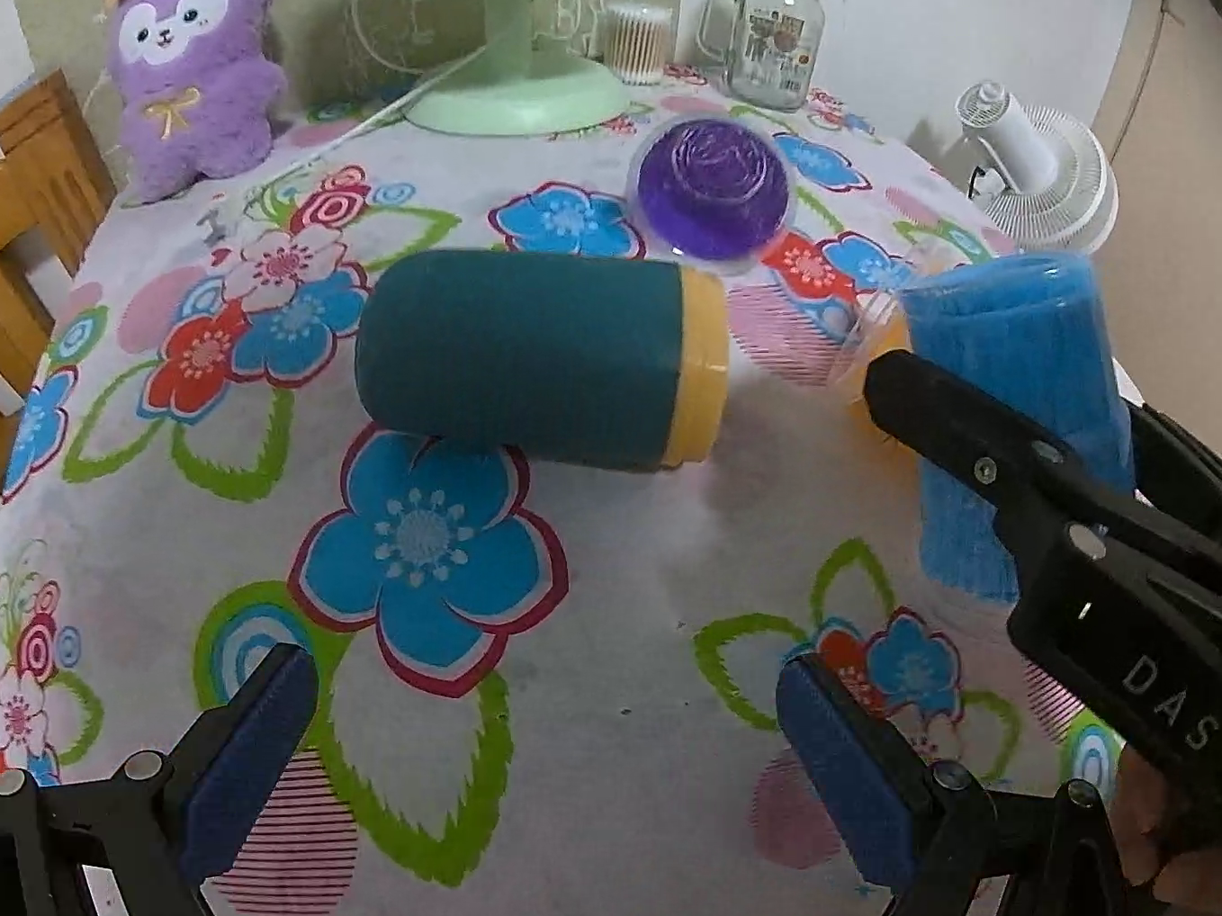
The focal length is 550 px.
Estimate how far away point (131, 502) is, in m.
0.177
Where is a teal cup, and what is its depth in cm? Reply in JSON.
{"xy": [539, 356], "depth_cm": 14.8}
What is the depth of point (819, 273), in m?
0.244
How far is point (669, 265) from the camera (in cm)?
15.7
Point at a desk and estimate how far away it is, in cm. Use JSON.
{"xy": [449, 764], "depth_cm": 13.8}
